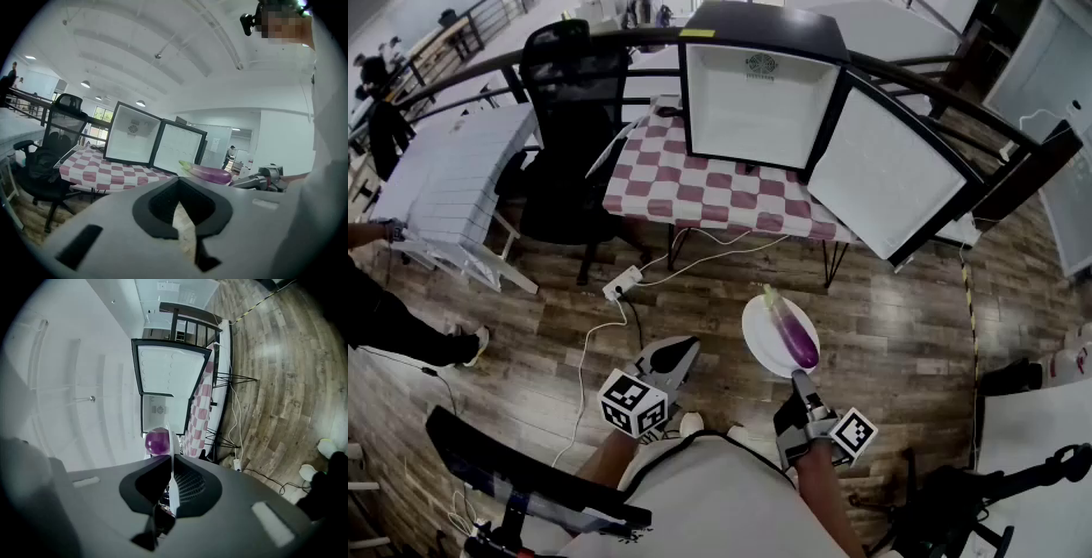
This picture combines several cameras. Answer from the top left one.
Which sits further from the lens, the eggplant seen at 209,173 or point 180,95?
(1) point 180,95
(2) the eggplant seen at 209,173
1

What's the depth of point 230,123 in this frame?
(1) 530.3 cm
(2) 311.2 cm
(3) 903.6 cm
2

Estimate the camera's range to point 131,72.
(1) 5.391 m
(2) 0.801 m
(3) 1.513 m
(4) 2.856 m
4

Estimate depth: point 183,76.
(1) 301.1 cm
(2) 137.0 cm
1

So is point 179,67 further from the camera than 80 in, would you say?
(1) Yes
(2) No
1

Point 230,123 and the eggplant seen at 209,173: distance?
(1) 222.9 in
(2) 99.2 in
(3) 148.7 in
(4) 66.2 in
3

